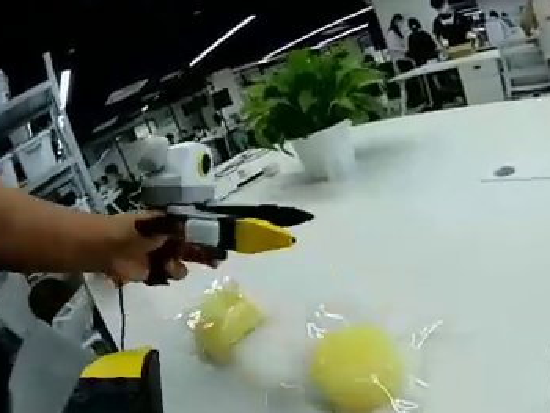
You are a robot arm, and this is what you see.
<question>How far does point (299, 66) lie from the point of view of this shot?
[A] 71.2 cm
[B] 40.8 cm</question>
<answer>[A]</answer>
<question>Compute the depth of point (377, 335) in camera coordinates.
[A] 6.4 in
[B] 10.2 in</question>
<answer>[B]</answer>
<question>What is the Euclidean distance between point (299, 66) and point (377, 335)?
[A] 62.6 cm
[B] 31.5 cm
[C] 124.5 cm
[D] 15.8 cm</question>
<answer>[A]</answer>
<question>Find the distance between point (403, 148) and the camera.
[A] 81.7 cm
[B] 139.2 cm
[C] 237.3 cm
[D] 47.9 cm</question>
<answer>[A]</answer>
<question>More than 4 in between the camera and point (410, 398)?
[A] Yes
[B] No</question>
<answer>[A]</answer>
